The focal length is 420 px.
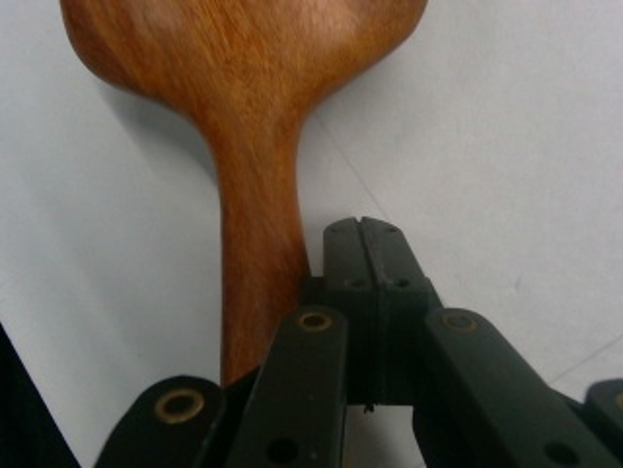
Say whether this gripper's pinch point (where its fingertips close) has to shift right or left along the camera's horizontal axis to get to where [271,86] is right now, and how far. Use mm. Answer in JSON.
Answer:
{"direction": "left", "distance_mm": 18}

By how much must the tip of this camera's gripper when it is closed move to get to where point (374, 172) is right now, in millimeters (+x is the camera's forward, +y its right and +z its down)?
(4, 6, -25)

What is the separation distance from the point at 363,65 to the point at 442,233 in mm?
52

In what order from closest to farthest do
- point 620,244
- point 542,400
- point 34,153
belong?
point 542,400 → point 620,244 → point 34,153

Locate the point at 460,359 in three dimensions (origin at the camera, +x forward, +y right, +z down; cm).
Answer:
(6.1, 2.2, 1.8)

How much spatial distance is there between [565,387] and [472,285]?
35 millimetres

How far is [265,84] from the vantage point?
7.7 cm

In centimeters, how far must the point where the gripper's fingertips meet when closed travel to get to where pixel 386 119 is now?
4.1

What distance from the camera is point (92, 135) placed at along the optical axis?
0.13 meters

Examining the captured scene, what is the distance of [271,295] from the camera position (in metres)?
0.08

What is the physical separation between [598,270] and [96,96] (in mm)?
149

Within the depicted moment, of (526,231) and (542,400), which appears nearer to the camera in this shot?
(542,400)

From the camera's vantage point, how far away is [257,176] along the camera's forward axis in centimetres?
7.9

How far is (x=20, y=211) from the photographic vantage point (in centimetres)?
12.8

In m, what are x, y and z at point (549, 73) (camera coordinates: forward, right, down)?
(0.112, 0.064, -0.043)

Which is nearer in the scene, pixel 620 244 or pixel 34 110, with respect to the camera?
pixel 620 244

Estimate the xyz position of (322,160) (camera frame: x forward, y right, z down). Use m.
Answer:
(0.118, 0.003, -0.020)

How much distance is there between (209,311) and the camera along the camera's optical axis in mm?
119

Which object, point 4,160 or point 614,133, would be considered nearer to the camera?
point 614,133

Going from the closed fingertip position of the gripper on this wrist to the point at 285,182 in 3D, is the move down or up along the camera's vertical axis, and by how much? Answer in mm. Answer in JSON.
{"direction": "up", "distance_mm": 18}

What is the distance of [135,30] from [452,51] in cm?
8.2

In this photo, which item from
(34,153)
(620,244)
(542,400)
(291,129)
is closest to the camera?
(542,400)

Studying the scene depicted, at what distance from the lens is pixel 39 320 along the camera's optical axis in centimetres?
12.5

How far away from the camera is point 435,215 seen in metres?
0.11

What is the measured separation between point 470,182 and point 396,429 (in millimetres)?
69

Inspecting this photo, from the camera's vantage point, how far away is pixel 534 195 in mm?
111

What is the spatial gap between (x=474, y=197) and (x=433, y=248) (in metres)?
0.02
